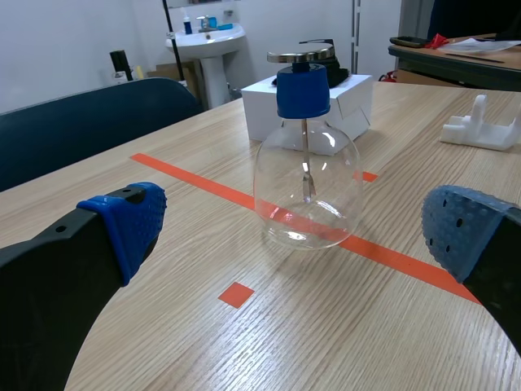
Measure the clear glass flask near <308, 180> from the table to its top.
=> ~14.6 cm.
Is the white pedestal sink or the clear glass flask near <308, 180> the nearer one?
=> The clear glass flask.
